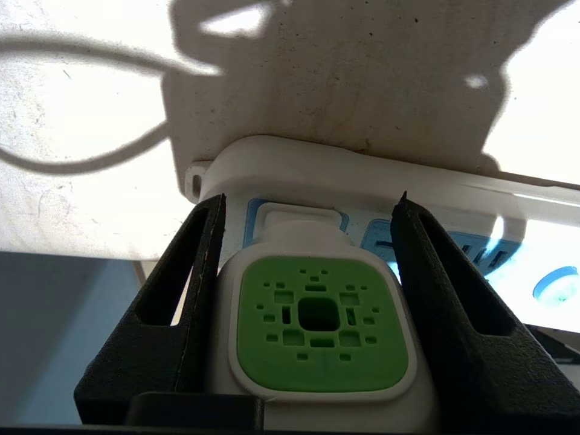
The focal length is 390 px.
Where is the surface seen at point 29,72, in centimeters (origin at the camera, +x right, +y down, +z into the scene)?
(-9.4, -5.2, 13.7)

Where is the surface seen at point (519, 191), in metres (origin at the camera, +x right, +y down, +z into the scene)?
(0.094, -0.011, 0.163)

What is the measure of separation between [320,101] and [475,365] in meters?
0.103

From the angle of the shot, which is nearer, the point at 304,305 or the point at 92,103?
the point at 304,305

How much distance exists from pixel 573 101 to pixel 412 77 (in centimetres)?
6.3

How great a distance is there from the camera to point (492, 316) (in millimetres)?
84

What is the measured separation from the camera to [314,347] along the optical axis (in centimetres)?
7.8

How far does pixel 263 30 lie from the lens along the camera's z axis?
12.5 centimetres

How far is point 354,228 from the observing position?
0.466 ft

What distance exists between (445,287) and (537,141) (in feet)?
0.348

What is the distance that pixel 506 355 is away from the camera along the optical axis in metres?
0.072

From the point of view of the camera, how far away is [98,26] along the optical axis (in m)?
0.125

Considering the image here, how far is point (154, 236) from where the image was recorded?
202 millimetres

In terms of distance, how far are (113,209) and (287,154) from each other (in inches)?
3.86

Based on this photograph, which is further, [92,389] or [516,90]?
[516,90]

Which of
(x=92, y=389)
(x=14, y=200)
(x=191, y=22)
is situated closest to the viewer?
(x=92, y=389)

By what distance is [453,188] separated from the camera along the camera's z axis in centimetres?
15.1

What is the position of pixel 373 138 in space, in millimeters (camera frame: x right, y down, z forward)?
(32, -31, 155)

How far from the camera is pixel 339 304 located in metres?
0.084

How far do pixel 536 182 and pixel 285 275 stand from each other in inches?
5.50

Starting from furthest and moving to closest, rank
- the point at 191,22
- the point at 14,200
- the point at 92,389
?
the point at 14,200
the point at 191,22
the point at 92,389

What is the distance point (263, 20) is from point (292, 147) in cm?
4.5
